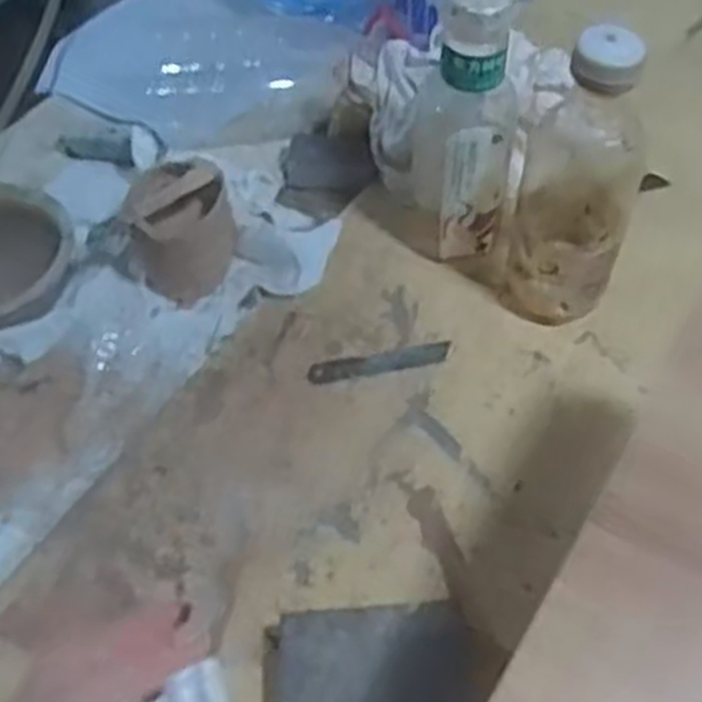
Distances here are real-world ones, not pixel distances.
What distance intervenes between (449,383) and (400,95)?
230 millimetres

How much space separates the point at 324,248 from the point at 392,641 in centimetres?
30.7

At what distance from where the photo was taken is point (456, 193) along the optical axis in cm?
67.5

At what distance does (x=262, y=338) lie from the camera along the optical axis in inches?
27.54

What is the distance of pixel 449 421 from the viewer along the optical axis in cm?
65.4

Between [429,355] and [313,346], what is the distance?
0.259ft

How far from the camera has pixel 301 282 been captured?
0.724 meters

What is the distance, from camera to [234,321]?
72.1 centimetres

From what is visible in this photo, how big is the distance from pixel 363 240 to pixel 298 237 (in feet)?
0.155

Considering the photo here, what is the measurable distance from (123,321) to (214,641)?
252mm

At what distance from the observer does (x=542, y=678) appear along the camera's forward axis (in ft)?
1.212

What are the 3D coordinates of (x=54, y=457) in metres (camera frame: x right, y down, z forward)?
(-0.188, 0.068, 0.663)

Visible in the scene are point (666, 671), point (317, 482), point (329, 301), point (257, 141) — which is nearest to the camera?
point (666, 671)

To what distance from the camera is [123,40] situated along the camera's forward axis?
90.9 cm

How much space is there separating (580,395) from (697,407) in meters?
0.228

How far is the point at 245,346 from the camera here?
69.6 cm

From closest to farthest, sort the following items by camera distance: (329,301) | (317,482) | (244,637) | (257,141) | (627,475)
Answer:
(627,475), (244,637), (317,482), (329,301), (257,141)

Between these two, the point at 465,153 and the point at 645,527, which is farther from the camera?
the point at 465,153

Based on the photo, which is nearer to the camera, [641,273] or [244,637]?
[244,637]

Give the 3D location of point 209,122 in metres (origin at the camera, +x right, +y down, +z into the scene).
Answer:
(-0.115, -0.187, 0.838)

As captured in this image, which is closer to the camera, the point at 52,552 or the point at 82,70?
the point at 52,552

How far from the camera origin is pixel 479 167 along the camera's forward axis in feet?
2.166

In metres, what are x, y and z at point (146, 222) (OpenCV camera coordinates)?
(-0.137, -0.087, 0.695)
